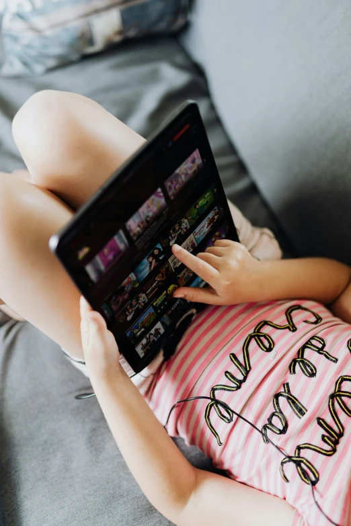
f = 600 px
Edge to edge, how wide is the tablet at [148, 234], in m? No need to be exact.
~0.17 meters.
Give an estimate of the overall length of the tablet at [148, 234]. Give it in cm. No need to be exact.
~28 centimeters.
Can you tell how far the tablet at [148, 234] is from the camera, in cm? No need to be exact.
~65 centimeters.
